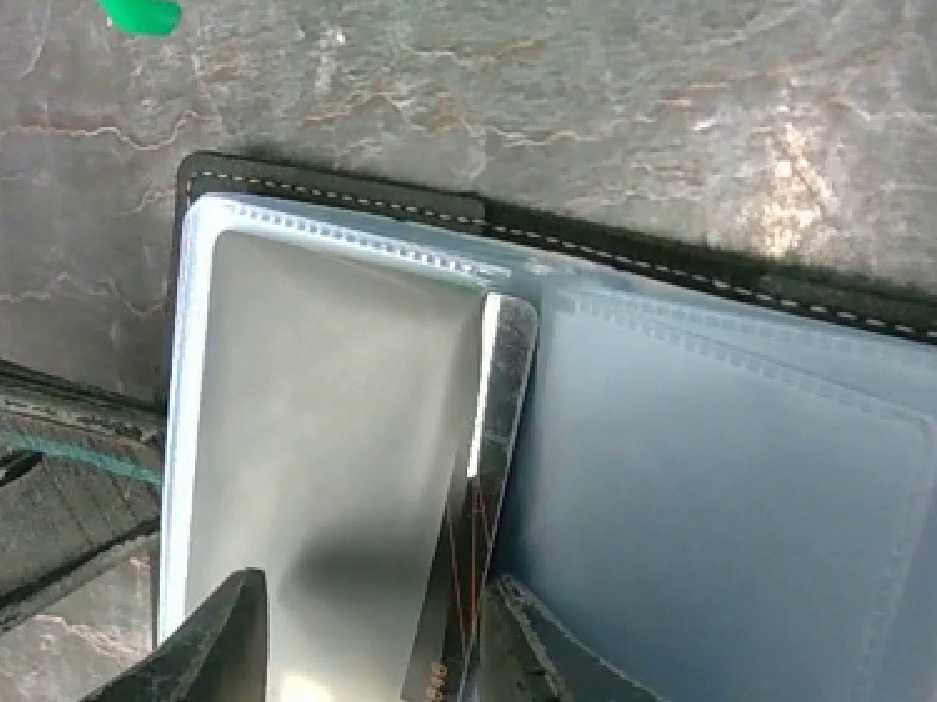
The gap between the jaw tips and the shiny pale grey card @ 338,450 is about 23 millimeters.
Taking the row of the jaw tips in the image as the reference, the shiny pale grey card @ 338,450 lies above it.
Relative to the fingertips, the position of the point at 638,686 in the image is lower.
